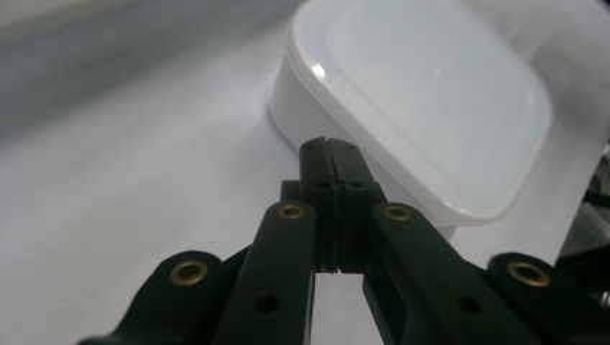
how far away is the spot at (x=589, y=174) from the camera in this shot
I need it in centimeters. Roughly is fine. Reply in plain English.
The depth is 26 centimetres.
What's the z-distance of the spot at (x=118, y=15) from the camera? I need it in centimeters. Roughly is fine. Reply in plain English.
Depth: 17 centimetres.
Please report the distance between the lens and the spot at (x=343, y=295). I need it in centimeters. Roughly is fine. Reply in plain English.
Its depth is about 16 centimetres.
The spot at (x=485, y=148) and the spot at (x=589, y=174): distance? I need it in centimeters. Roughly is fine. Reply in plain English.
That's roughly 20 centimetres.
